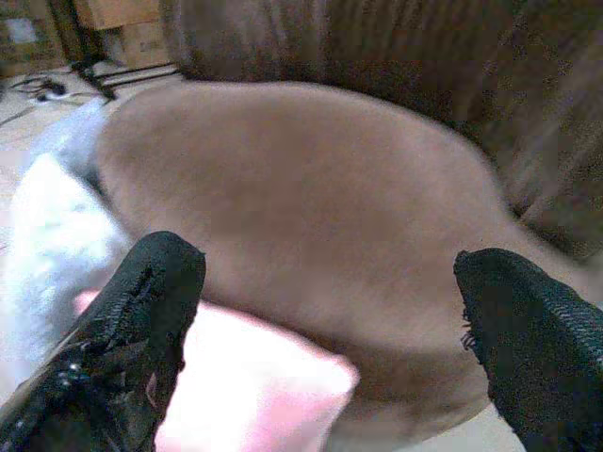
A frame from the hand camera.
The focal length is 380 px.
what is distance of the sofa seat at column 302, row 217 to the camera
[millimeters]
I'd estimate 388 mm.
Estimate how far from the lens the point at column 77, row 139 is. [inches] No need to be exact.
Estimated at 23 in.
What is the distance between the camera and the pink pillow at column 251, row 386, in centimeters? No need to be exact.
Its depth is about 30 cm.
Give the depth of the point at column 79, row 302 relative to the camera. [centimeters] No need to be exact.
35 cm.
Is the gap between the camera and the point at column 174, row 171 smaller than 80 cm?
yes
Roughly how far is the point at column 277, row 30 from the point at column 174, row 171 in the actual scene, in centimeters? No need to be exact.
I'd say 42 cm.
